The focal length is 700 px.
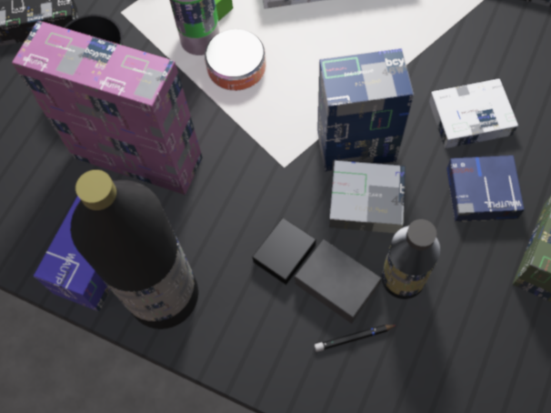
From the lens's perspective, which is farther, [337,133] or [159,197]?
[159,197]

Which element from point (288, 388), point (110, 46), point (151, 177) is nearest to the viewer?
point (110, 46)

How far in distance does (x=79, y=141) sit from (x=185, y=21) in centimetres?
21.7

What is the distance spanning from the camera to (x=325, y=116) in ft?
2.668

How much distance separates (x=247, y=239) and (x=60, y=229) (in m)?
0.229

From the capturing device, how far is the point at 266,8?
103.6 cm

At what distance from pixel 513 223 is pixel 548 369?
0.185 m

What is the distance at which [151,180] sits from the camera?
0.915m

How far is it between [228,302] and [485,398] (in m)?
0.321

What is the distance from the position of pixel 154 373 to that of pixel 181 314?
83.2 centimetres

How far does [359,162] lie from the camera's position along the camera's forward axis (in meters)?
0.912

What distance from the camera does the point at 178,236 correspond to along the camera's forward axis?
89.5 centimetres

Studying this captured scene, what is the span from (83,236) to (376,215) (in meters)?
0.383

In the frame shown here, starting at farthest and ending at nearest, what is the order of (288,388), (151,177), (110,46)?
(151,177) → (288,388) → (110,46)

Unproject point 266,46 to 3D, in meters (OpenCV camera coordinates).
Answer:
(-0.013, -0.231, 1.009)

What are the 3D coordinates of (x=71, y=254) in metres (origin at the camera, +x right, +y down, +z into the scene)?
(-0.238, 0.056, 0.814)

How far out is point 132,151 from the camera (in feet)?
2.784

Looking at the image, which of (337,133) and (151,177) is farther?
(151,177)

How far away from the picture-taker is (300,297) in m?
0.856

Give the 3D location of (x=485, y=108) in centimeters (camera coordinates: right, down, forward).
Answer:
(27.9, -12.9, 92.4)

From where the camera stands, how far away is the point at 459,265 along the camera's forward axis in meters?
0.865

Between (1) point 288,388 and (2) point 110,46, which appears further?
(1) point 288,388

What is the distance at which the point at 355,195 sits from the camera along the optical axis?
877mm
